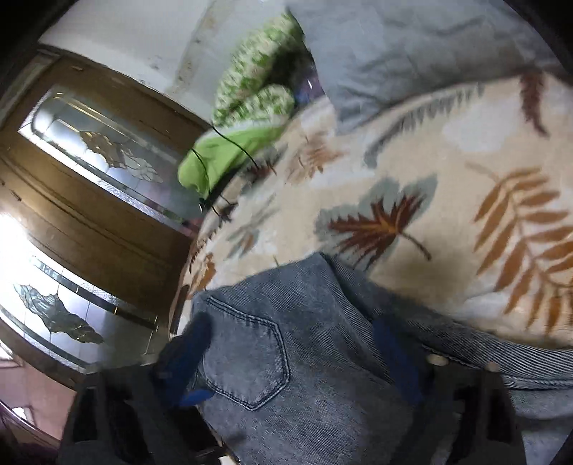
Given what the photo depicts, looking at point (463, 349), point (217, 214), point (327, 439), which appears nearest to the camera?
point (463, 349)

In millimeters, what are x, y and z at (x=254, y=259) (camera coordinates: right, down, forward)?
(-52, 10, 311)

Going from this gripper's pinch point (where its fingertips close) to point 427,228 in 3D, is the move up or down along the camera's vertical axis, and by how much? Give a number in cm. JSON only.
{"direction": "up", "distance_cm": 5.5}

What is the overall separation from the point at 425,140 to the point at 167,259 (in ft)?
3.51

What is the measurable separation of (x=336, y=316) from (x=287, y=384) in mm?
65

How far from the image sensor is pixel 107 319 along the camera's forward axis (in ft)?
2.76

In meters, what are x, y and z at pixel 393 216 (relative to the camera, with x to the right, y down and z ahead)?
(0.091, -0.031, 0.177)

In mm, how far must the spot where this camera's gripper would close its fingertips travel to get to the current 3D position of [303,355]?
46

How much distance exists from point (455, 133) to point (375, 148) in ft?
0.35

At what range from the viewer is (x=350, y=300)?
0.14 metres

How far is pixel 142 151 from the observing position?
32.08 inches

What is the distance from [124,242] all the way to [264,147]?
0.80 meters

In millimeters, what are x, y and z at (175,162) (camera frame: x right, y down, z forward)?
(-580, -452, 931)

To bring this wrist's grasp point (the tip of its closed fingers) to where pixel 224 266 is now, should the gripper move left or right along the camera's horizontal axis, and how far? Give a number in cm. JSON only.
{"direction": "left", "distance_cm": 12.0}

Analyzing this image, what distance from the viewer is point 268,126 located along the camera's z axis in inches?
17.74

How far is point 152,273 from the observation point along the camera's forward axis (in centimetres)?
89.9

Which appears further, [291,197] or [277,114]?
[277,114]

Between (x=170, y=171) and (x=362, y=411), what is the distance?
1.15 m

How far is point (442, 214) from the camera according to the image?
5.55 inches

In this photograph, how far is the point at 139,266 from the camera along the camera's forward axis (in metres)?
0.86

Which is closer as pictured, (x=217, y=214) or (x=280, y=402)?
(x=280, y=402)

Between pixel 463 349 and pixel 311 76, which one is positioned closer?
pixel 463 349

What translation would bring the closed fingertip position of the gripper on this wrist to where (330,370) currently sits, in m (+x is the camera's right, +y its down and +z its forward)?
(0.026, 0.044, 0.004)

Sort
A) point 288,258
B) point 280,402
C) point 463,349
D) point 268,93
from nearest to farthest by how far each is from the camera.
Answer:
point 463,349 → point 280,402 → point 288,258 → point 268,93

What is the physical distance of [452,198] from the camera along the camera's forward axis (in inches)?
5.44

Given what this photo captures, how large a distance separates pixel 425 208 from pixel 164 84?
4.409ft

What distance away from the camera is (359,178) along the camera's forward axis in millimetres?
237
